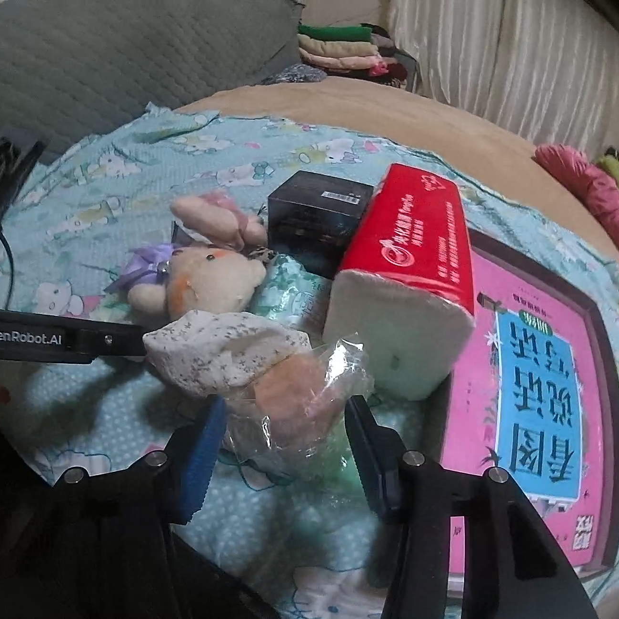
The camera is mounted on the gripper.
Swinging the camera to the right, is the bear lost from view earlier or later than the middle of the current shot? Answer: Earlier.
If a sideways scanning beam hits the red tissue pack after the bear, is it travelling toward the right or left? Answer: Right.
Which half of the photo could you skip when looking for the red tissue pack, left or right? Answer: Left.
